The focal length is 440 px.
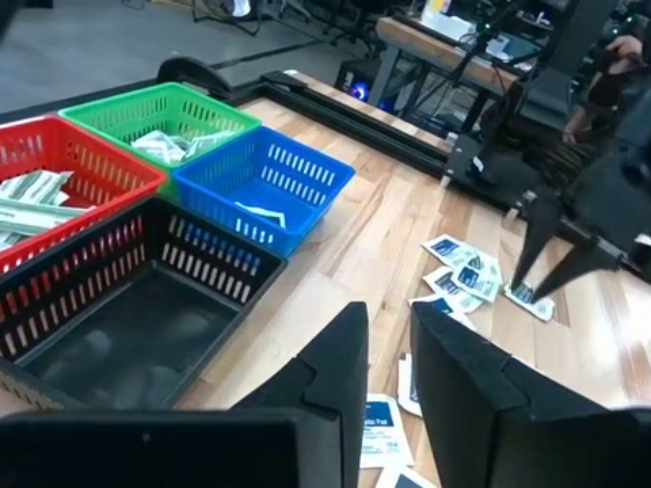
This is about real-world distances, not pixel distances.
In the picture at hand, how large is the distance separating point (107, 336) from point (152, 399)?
0.053 meters

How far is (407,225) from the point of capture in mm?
506

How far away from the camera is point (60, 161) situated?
0.365 m

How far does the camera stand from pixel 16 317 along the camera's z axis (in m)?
0.240

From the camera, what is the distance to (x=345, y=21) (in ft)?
15.373

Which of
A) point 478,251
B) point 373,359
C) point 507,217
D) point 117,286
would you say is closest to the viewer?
point 117,286

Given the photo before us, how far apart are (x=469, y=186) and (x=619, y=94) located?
27.5 cm

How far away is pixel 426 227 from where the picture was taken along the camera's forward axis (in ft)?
1.694

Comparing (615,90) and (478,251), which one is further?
(478,251)

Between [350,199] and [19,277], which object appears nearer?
[19,277]

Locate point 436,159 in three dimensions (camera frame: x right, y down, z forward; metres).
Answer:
(0.170, -0.129, 0.663)

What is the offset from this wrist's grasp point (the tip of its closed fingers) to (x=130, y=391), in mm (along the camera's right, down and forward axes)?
(-127, 64, 147)

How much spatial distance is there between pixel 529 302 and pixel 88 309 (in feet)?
1.325

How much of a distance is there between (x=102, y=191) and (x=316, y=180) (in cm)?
19.7

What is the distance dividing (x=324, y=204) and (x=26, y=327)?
223 millimetres

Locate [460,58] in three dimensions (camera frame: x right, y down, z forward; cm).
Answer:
(52.8, -72.2, 168.2)

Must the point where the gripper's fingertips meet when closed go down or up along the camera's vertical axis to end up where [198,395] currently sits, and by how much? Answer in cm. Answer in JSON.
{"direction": "down", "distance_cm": 7.1}

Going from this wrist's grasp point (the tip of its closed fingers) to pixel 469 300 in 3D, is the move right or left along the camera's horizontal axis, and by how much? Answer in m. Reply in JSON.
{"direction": "right", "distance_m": 0.125}

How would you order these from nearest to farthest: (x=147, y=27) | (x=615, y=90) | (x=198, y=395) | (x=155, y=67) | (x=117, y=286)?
(x=198, y=395) < (x=117, y=286) < (x=615, y=90) < (x=155, y=67) < (x=147, y=27)

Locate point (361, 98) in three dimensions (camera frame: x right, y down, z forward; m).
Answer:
(0.200, -0.796, 2.395)

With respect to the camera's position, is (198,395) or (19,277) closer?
(19,277)

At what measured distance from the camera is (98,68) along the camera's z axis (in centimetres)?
255.3

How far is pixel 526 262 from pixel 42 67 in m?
2.738

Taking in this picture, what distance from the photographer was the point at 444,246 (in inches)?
19.31

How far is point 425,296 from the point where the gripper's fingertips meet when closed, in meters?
0.312

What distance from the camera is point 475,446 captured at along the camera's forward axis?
65mm

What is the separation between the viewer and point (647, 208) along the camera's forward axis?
11.85 inches
